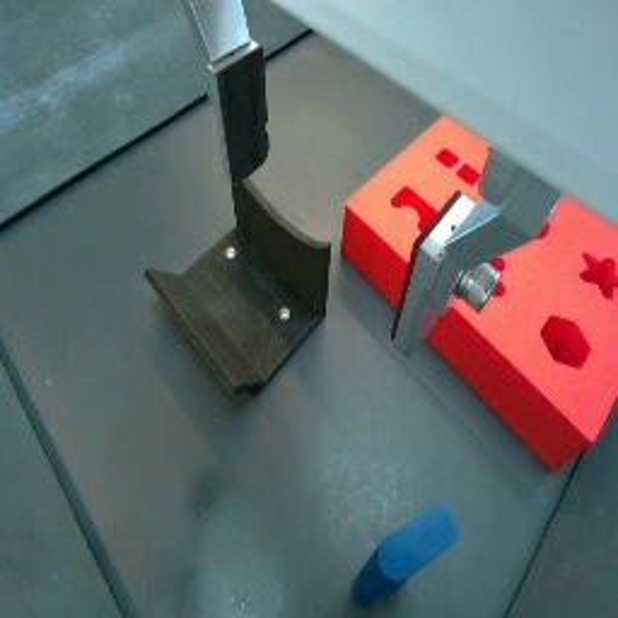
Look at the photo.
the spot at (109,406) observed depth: 12.1 inches
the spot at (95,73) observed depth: 16.7 inches
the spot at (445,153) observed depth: 14.9 inches
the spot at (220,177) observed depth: 16.9 inches
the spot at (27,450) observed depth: 10.7 inches
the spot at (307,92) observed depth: 19.8 inches
